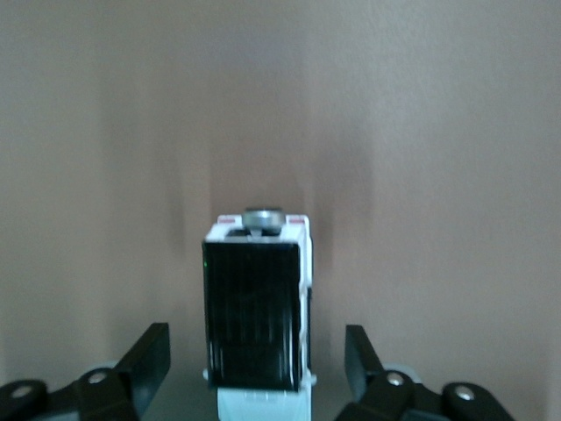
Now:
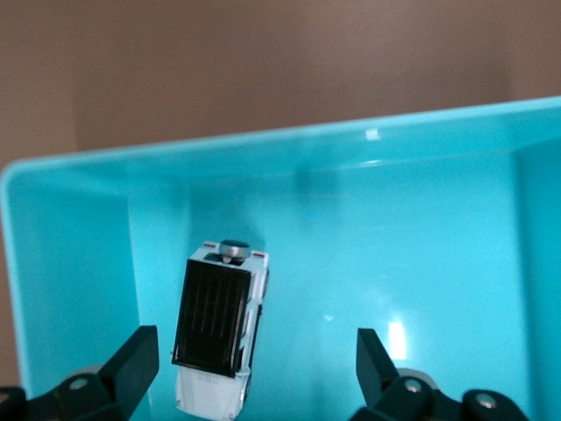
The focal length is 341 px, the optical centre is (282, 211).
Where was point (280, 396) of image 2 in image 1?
out of view
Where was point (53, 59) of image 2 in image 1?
out of view
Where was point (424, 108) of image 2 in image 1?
out of view
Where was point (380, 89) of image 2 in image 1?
out of view
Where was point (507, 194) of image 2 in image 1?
out of view
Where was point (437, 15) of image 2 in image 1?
out of view
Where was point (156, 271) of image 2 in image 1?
out of view
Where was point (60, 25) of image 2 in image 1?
out of view
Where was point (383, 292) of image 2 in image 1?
out of view
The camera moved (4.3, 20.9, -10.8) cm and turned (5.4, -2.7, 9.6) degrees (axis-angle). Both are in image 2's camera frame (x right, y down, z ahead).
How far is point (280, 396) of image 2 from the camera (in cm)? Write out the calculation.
Match in image 1: out of view, so can't triangulate
Depth by eye ≈ 23.7 cm
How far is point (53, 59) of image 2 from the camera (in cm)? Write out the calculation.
Match in image 1: out of view, so can't triangulate
Depth by eye ≈ 24.9 cm
